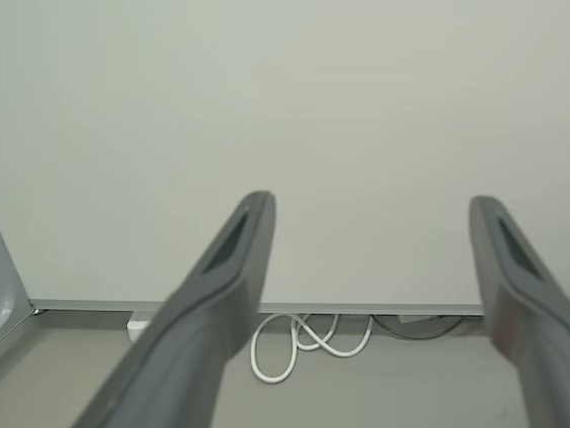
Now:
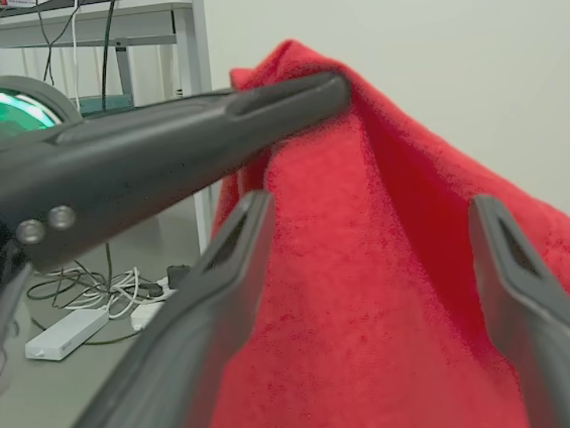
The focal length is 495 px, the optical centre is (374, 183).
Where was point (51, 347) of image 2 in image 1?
out of view
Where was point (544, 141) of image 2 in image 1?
[283, 5]
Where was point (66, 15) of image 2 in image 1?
out of view
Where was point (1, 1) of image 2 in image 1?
out of view
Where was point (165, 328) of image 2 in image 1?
on the gripper
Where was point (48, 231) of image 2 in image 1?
moved
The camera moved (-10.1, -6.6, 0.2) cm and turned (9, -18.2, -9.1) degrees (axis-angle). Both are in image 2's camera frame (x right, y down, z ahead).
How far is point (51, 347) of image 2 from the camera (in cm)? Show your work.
Same point in image 1: out of view, so can't triangulate
Depth ~ 111.2 cm
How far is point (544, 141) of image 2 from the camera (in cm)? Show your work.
Same point in image 1: (283, 5)
Lens distortion: small
Corrected for the turn = (283, 5) rotated by (-9, 18.2, 9.1) degrees = (464, 90)
Parallax in x = 464 - 544 = -80 px
Pixels from centre = 464 - 374 = 90 px
Depth = (focal length * move right - pixels from centre * move ahead) / parallax = (495 * (-10.1) - 90 * 0.2) / (-80) = (-4999.5 - 18) / (-80) = -5017.5 / (-80) = 62.7 cm
